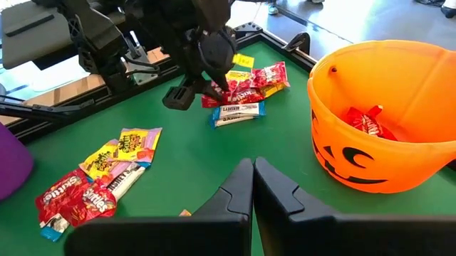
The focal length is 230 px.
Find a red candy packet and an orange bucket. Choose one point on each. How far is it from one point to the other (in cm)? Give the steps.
Red candy packet: pixel (92, 203), depth: about 34.1 cm
Orange bucket: pixel (395, 74), depth: about 31.2 cm
Offset across the image: about 46.8 cm
Depth offset = 34.1 - 31.2 = 2.9 cm
Total distance = sqrt(offset across the image^2 + depth offset^2) = sqrt(46.8^2 + 2.9^2) = 46.9 cm
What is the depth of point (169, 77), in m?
0.551
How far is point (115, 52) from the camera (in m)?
0.462
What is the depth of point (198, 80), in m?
0.384
